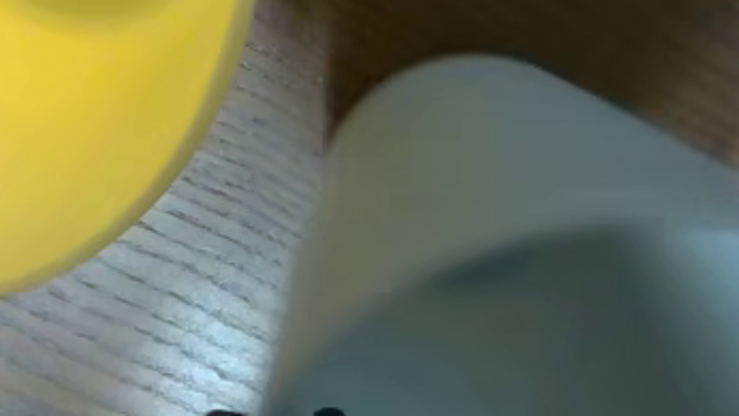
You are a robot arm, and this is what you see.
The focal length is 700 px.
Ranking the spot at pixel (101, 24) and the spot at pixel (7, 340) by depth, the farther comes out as the spot at pixel (7, 340).
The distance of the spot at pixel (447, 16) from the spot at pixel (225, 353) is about 3.7 in.
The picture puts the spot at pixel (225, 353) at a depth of 6.6 in.
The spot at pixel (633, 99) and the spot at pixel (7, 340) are 6.0 in apart.
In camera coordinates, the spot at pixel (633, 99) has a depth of 6.0 in.
